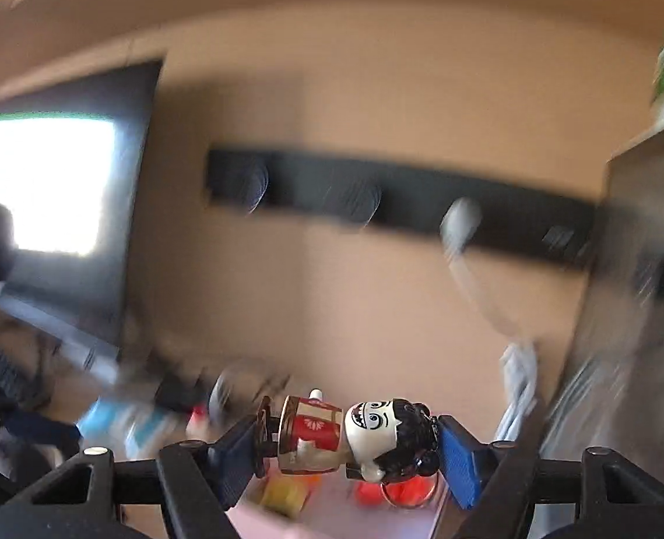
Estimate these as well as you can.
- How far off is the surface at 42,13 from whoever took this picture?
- The camera is 0.560 m from the surface at 42,13.
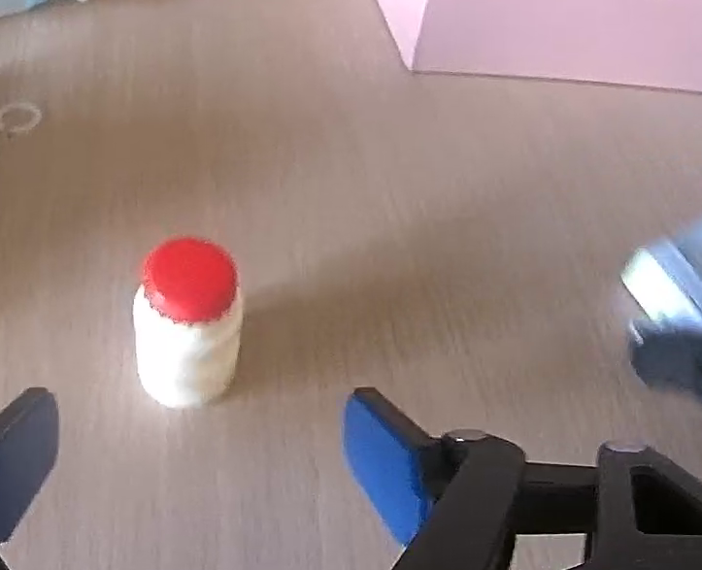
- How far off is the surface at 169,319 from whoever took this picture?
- The camera is 0.155 m from the surface at 169,319.
